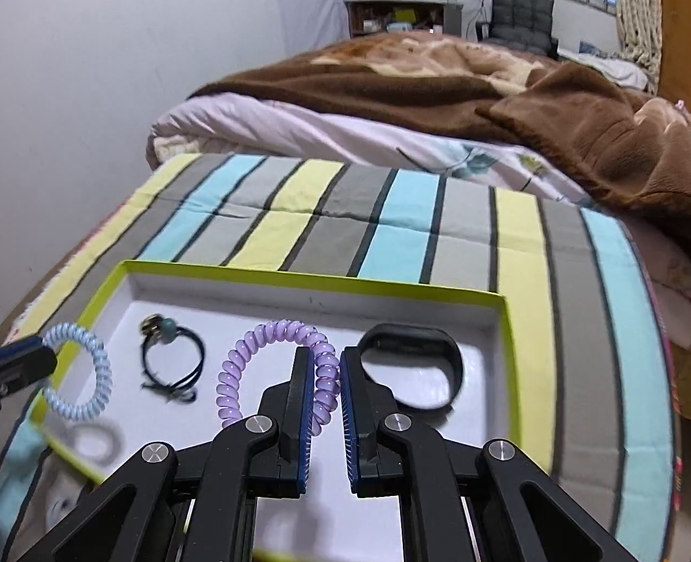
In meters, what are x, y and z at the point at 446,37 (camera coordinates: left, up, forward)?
(-0.503, 1.150, 1.240)

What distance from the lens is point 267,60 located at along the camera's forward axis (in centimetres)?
144.9

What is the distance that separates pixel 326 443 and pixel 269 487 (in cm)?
10.5

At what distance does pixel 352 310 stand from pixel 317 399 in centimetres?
9.6

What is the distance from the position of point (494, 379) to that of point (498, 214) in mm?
163

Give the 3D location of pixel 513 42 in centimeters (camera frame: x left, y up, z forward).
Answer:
(-112.9, 152.9, 156.9)

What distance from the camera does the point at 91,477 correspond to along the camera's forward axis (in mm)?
139

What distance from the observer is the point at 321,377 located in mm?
121

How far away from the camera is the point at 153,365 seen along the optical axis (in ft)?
0.641

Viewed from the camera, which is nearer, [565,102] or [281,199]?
[281,199]

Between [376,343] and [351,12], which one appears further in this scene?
[351,12]

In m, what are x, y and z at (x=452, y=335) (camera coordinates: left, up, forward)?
(-0.065, -0.033, 0.197)

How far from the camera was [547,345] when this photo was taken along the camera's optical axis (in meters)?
0.191

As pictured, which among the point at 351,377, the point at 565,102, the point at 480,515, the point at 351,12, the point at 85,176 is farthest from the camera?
the point at 351,12

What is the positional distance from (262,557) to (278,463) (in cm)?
8.1

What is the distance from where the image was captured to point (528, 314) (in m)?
0.209

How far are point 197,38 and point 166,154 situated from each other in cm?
94.8

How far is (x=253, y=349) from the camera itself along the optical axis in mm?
131

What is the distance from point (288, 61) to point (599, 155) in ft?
2.407

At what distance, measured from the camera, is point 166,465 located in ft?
0.193

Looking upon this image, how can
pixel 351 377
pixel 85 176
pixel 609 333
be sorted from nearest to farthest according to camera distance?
pixel 351 377 → pixel 609 333 → pixel 85 176

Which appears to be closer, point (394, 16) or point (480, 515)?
point (480, 515)

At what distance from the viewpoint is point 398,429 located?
77 millimetres
